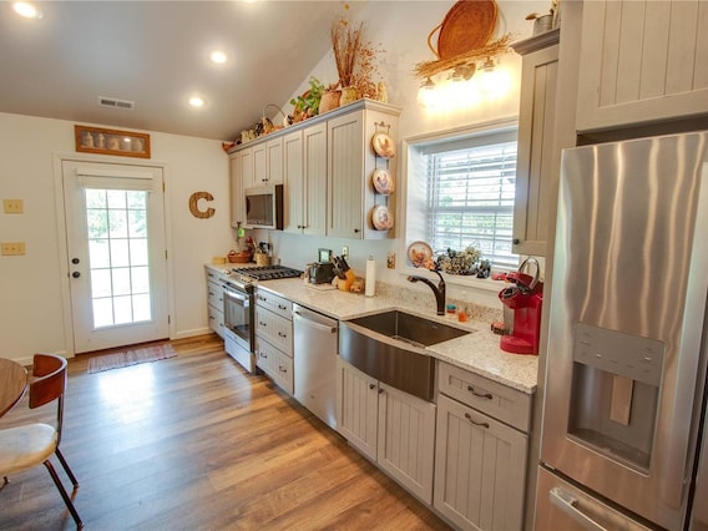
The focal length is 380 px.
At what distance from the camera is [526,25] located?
6.88 feet

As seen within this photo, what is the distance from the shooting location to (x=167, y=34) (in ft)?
10.2

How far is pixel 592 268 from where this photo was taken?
1.17 meters

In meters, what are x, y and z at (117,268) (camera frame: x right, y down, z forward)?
(-2.64, 0.04, 4.32)

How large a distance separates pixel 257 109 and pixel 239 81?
1.69 feet

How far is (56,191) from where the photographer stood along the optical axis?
3914 millimetres

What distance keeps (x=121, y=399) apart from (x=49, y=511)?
1.28 metres

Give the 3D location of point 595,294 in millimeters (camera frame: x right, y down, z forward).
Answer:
(742, 90, 1174)

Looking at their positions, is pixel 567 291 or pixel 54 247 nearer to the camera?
pixel 567 291

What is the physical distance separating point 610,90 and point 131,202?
14.9ft

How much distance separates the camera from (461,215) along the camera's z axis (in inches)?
105

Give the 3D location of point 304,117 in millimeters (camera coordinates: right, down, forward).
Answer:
(-432, -1301, 3393)

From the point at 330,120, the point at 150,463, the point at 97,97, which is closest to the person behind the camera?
the point at 150,463

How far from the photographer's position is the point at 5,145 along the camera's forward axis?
3651 millimetres

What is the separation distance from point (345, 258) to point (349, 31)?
1.91m

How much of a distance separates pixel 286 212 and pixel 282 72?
137 cm

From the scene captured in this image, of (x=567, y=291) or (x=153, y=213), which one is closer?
(x=567, y=291)

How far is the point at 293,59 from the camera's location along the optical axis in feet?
11.9

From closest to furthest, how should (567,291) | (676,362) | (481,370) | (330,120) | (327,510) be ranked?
(676,362) < (567,291) < (481,370) < (327,510) < (330,120)

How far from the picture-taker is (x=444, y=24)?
2.48m

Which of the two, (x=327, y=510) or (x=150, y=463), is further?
(x=150, y=463)

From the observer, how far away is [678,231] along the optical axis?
1010 mm

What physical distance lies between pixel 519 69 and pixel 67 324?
4.72 metres
